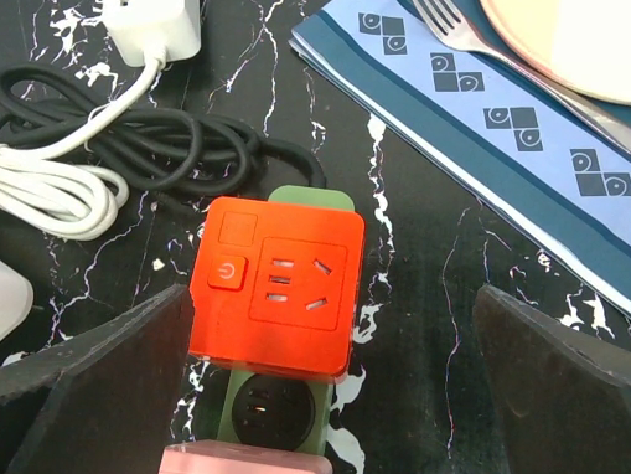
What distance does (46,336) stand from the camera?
26.6 centimetres

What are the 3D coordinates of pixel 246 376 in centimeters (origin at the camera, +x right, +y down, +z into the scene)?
(-3.1, 6.3, 22.2)

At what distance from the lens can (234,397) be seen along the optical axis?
0.219 meters

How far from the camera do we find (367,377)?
245mm

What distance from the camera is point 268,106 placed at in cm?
30.8

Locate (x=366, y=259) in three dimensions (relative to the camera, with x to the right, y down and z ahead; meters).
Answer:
(0.028, 0.013, 0.267)

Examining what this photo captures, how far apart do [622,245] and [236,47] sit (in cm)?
26.6

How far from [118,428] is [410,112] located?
24.7 cm

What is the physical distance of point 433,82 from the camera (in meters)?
0.302

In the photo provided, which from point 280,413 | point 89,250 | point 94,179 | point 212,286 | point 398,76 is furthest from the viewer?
point 398,76

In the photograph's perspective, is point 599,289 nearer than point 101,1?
Yes

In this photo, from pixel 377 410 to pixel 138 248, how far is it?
0.520ft

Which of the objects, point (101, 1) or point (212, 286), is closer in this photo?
point (212, 286)

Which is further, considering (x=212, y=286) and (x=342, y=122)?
(x=342, y=122)

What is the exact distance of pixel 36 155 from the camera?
271mm

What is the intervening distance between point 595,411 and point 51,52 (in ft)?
1.239

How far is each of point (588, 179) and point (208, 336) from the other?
228mm

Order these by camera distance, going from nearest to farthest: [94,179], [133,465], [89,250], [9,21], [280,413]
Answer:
1. [133,465]
2. [280,413]
3. [94,179]
4. [89,250]
5. [9,21]

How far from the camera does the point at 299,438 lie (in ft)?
0.688

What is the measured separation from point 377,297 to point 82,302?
0.531 ft

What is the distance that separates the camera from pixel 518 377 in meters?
0.111

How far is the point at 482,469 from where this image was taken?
0.225 metres

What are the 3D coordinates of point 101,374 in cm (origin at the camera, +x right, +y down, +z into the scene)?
(-4.1, 2.6, 9.4)
